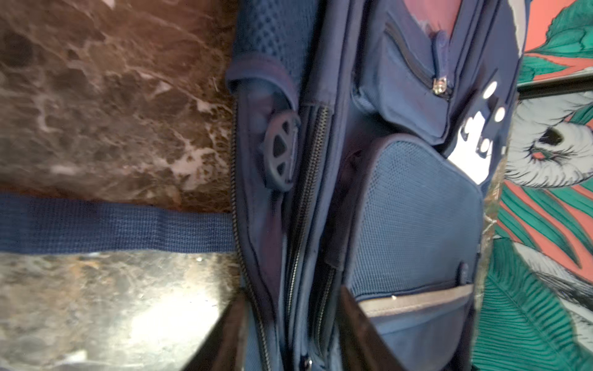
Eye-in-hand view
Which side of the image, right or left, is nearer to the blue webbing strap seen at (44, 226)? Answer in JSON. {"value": "left"}
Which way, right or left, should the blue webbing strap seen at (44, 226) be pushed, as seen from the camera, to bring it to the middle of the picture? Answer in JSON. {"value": "right"}
